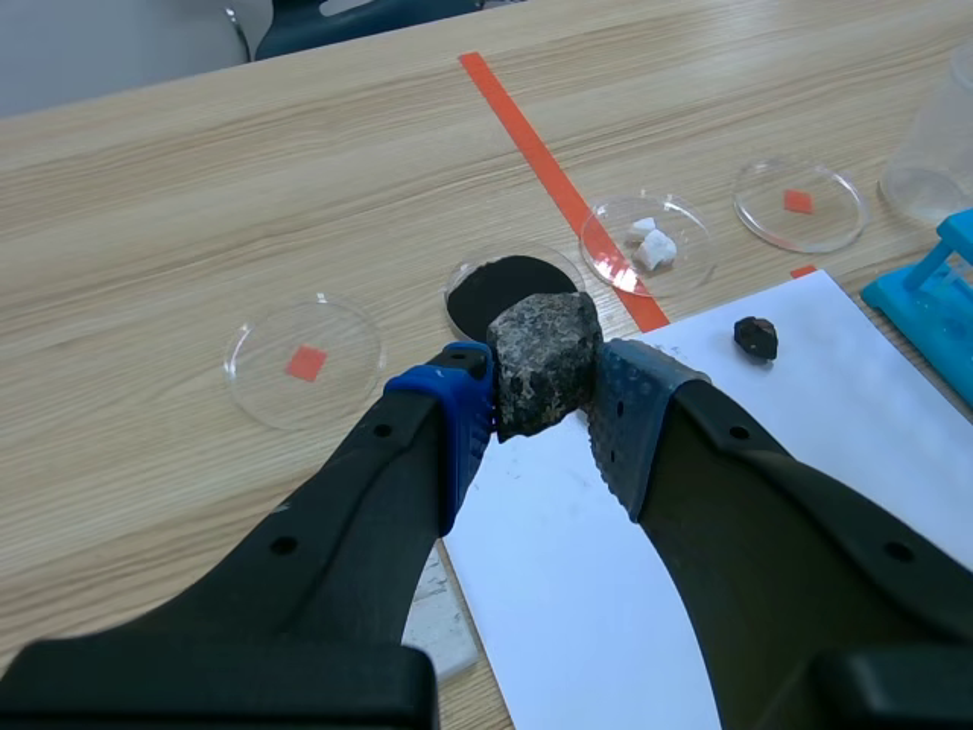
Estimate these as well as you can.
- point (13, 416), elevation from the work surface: 0.0cm
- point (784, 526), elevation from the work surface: 21.9cm
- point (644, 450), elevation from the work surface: 19.1cm
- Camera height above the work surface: 30.1cm
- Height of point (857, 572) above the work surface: 22.9cm
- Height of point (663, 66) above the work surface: 0.0cm
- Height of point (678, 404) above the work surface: 20.5cm
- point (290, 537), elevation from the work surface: 22.2cm
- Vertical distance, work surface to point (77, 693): 24.5cm
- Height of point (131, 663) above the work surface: 24.4cm
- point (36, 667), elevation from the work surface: 24.4cm
